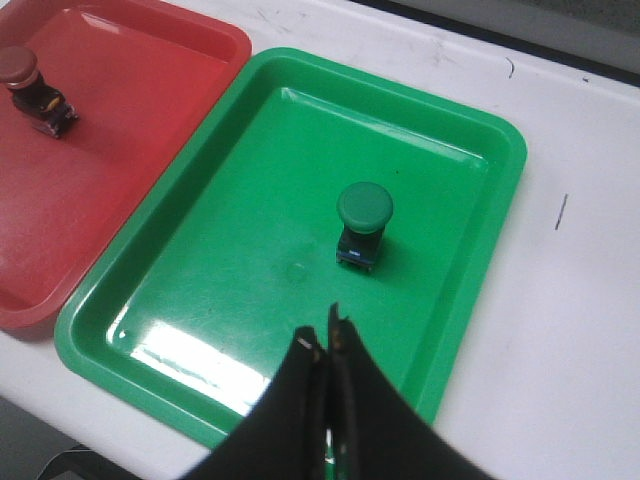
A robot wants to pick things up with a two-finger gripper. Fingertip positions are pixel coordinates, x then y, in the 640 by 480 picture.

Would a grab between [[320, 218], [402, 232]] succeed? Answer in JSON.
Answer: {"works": true}

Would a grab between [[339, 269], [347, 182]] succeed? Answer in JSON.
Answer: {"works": true}

